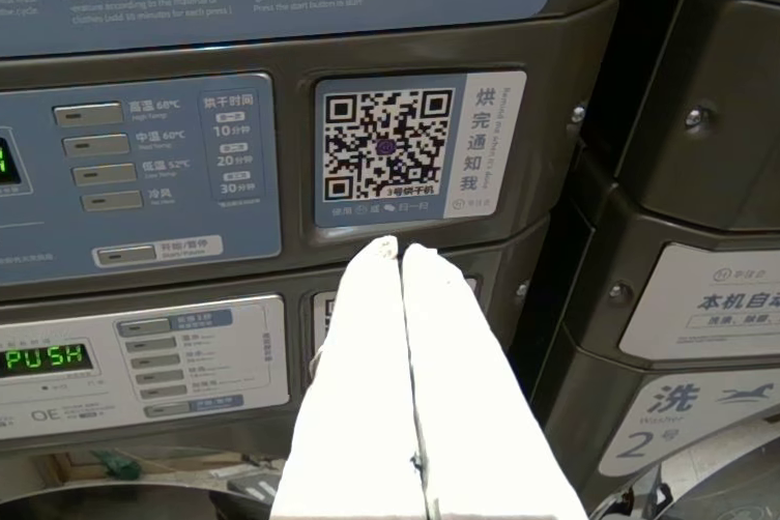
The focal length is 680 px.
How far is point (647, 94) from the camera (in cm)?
38.9
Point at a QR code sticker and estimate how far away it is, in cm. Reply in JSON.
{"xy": [384, 125], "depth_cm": 32.7}
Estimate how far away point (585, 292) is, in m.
0.498
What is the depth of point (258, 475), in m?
0.554
